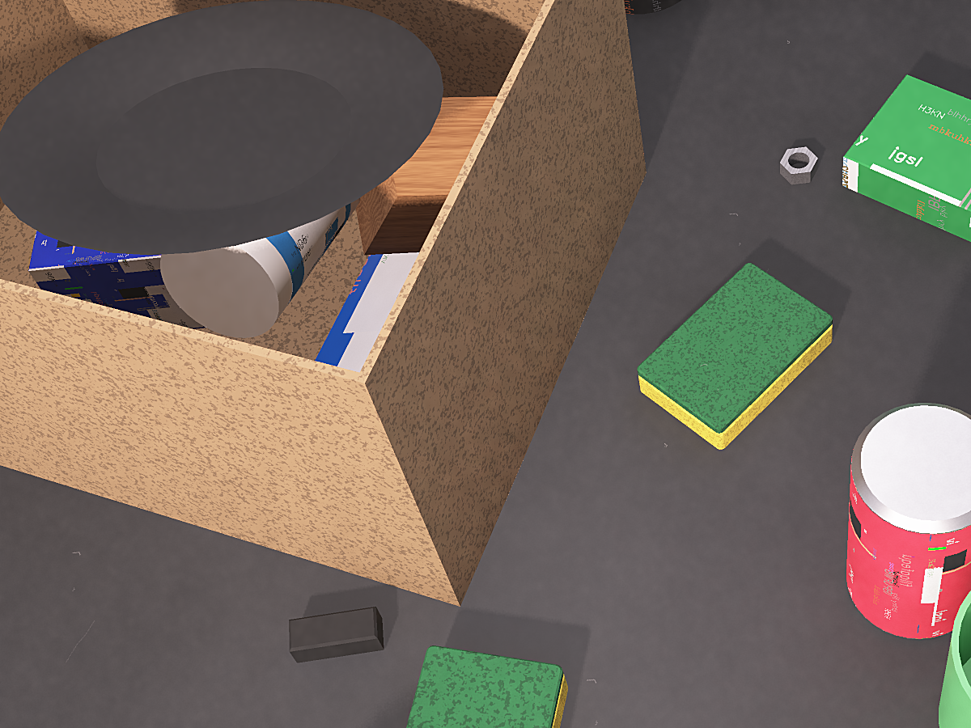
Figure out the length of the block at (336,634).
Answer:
4.9 cm.
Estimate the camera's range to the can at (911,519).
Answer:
69.9 cm.
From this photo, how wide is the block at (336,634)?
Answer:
2.2 cm.
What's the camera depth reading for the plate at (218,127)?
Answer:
83.6 cm.
